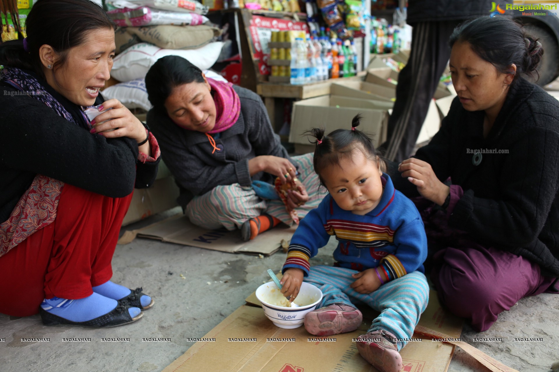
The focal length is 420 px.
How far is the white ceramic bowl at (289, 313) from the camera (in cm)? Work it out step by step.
Opposite edges: (255, 295), (322, 295)
Real span: about 23.8 cm
Apparent span = 322 - 255 = 67 px
Distance from the camera = focal length * real span / apparent span = 420 * 23.8 / 67 = 149.2 cm
